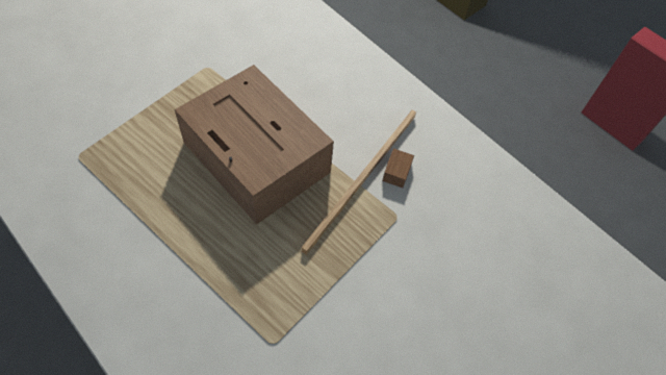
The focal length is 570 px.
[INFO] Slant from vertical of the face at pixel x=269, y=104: 90 degrees
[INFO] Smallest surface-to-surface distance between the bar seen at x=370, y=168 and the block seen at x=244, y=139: 0.04 metres
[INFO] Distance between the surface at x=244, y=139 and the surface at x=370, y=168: 0.19 metres
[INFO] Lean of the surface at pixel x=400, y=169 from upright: 90 degrees
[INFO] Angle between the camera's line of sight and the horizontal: 58 degrees
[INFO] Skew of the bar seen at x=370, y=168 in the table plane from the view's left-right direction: 56 degrees
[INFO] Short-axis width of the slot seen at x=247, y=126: 0.03 metres
